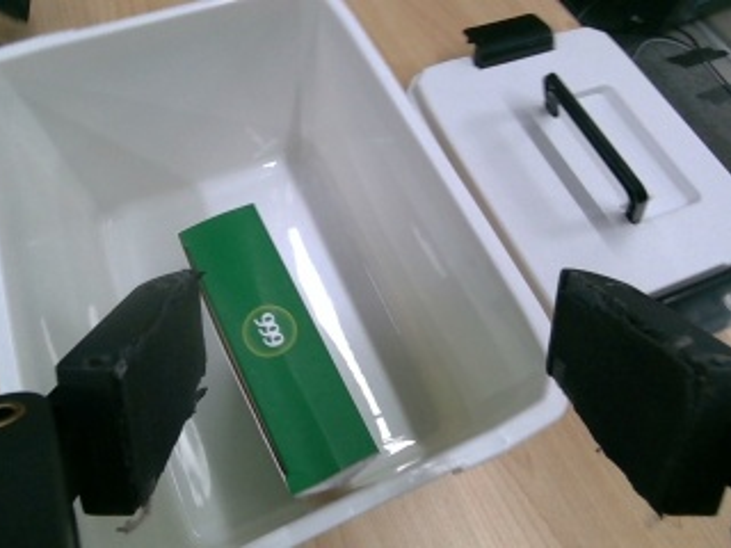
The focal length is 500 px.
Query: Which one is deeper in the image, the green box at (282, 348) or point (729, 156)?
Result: Point (729, 156) sits farther back.
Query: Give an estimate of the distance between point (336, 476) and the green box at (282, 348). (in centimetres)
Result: 4.0 cm
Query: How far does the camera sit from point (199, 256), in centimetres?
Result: Its depth is about 16.1 cm.
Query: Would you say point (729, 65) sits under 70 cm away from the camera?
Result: nope
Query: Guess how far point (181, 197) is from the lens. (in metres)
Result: Point (181, 197) sits about 0.329 m away.
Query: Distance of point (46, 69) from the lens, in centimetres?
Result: 22.7 cm.
